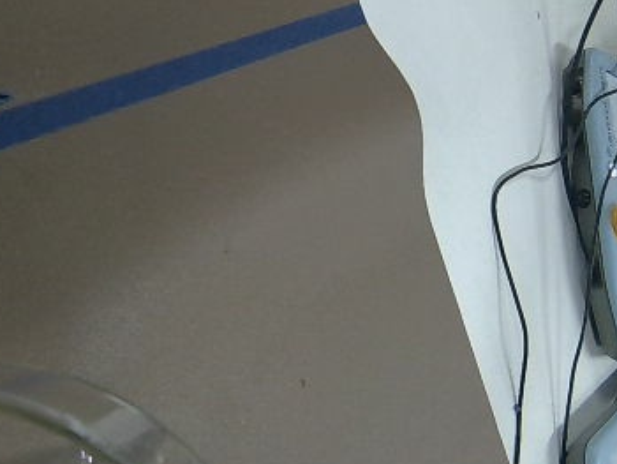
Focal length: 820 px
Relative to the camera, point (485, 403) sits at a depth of 39.8 centimeters.
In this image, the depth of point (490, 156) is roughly 67.3 centimeters.
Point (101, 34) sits 25.1 centimeters from the camera.
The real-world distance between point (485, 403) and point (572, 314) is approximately 38.0 centimeters.
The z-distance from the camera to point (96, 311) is 23.6 centimeters.
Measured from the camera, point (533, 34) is 77.0 centimeters away.
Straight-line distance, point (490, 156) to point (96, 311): 49.2 centimeters.
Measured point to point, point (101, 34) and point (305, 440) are 15.8 centimeters apart.
